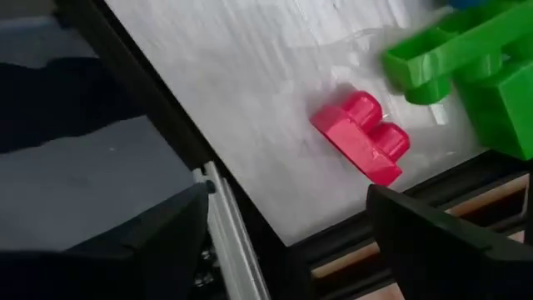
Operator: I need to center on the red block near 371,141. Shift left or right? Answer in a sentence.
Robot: To center on the red block near 371,141, the arm must translate right.
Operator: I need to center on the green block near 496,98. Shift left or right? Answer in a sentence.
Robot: To center on the green block near 496,98, the arm must translate right.
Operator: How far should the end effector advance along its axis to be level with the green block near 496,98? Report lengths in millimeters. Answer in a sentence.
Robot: To be level with the green block near 496,98, the gripper must still advance 79 mm.
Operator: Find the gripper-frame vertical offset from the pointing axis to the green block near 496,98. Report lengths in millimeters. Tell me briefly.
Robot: It's 26 mm up in the gripper's frame.
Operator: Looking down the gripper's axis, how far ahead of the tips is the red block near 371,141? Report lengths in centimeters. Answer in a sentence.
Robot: Moving straight along its axis, the tool tip reaches the level of the red block near 371,141 after 7.9 cm.
